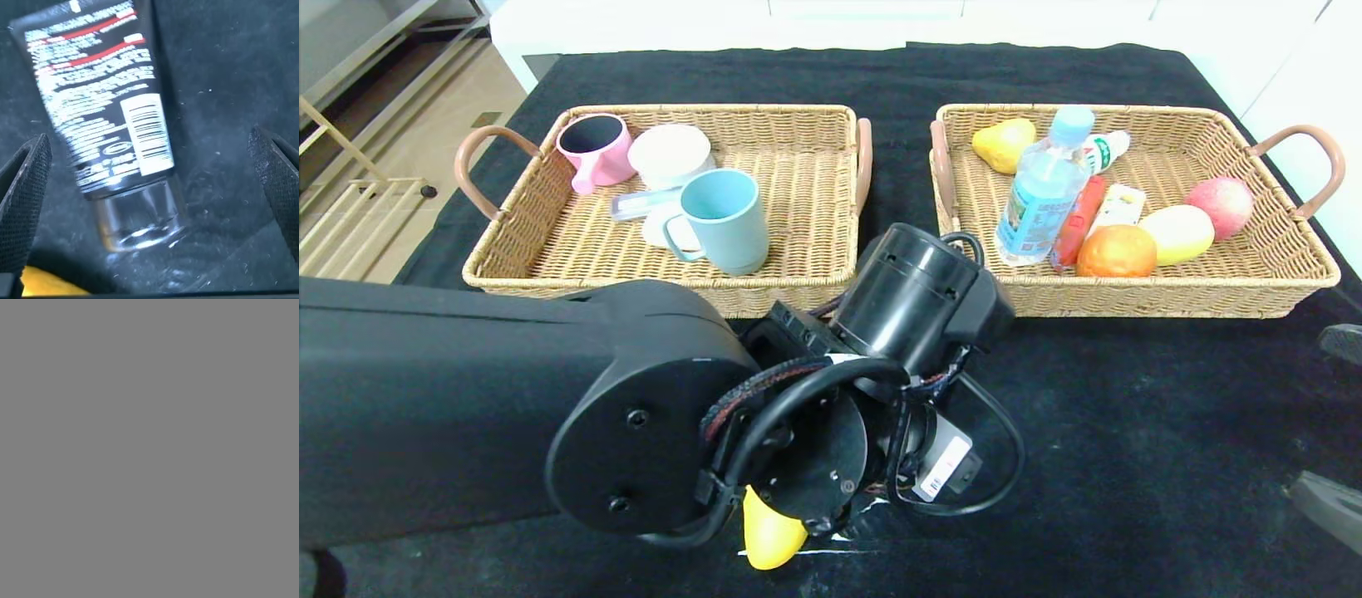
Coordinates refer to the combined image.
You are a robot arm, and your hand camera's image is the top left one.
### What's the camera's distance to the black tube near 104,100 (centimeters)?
approx. 13 cm

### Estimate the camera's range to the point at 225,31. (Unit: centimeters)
approx. 15 cm

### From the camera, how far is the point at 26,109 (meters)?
approx. 0.15 m

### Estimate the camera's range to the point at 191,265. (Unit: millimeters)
approx. 179 mm

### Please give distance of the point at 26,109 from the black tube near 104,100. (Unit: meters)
approx. 0.05 m

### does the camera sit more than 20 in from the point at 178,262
no

